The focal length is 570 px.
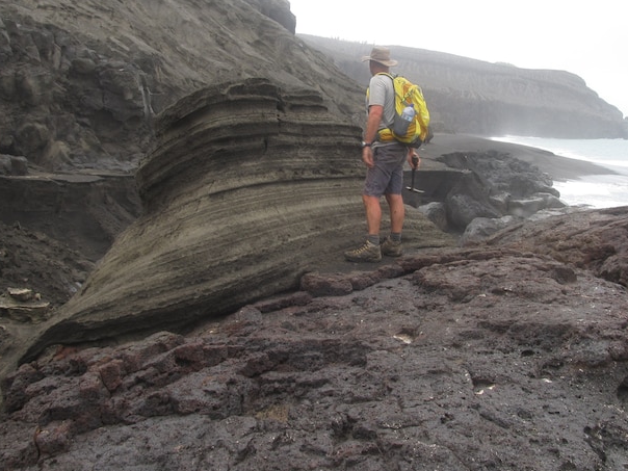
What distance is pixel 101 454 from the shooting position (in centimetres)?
261

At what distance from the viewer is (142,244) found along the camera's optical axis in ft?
15.4

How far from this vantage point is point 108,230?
12212 millimetres

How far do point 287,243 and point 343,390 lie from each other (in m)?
1.89

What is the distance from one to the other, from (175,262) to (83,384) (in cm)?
131

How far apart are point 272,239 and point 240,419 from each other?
6.41 feet

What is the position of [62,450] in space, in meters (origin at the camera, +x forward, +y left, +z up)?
(2.70, 1.18, -1.01)

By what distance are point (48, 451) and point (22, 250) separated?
7757 mm

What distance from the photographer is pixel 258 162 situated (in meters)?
5.05

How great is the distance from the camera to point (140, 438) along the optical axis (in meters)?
2.68

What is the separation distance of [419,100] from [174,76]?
55.8 feet

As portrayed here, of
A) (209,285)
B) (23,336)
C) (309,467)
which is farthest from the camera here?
(23,336)

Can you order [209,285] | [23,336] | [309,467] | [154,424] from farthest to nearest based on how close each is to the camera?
[23,336] > [209,285] > [154,424] > [309,467]

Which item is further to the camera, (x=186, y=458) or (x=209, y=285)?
(x=209, y=285)

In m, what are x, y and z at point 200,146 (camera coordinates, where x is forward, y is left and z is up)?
(4.93, 0.98, 0.77)

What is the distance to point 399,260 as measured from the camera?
458cm

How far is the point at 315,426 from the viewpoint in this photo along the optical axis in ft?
8.41

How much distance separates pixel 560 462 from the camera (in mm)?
2153

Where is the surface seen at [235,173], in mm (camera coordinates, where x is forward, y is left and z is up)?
(4866, 670, 534)

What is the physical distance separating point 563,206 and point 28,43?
1567 centimetres

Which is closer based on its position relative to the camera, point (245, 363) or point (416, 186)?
point (245, 363)

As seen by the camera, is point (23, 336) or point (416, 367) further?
point (23, 336)

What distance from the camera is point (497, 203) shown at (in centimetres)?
1647
